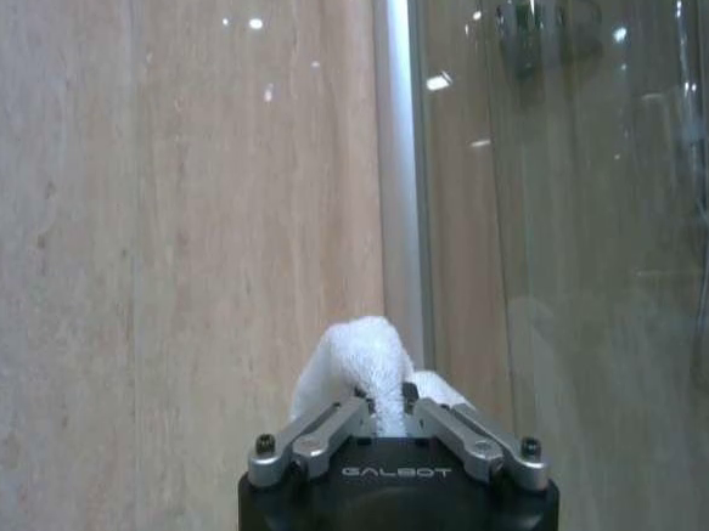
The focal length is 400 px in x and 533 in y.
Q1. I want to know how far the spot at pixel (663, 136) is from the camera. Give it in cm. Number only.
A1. 32.9

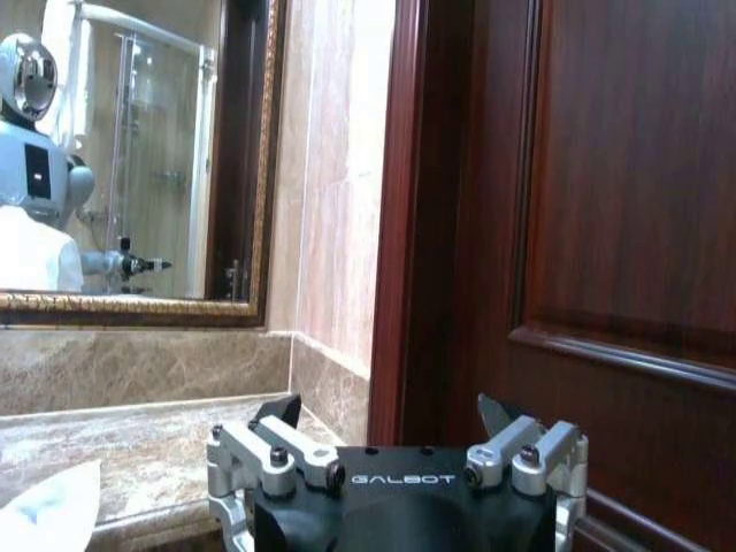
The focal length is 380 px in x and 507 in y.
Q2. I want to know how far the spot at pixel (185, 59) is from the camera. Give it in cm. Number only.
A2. 188.5

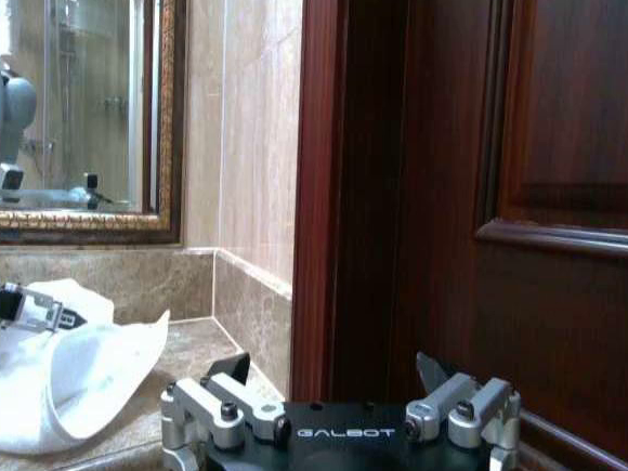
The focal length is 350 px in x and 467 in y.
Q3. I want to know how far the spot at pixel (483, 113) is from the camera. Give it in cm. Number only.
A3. 38.0

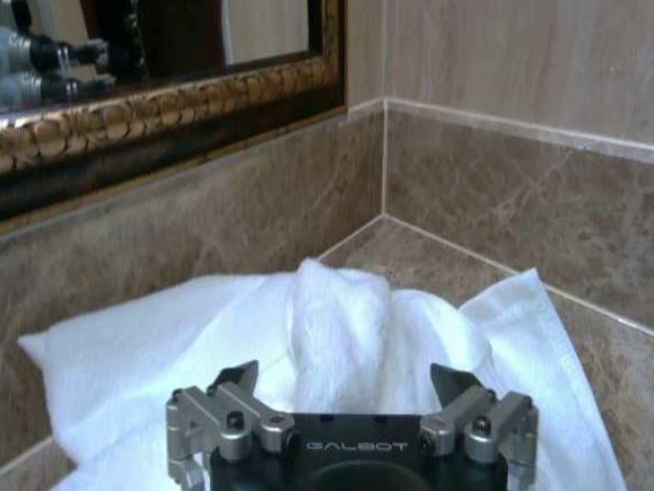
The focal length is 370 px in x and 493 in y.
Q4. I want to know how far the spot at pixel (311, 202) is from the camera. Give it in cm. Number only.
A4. 41.0

